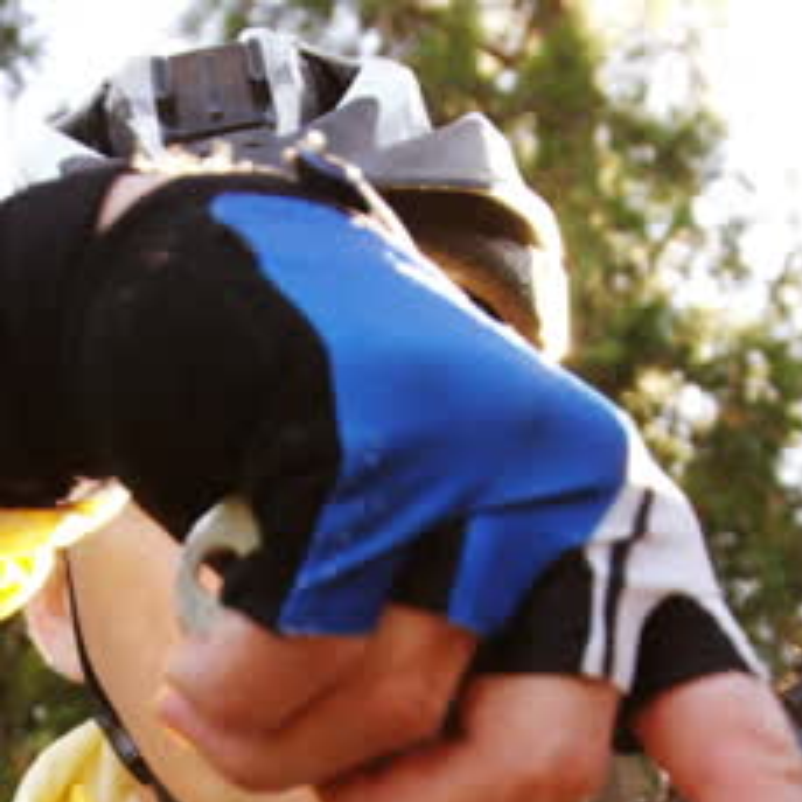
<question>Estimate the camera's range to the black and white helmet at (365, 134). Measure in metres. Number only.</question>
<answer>1.62</answer>
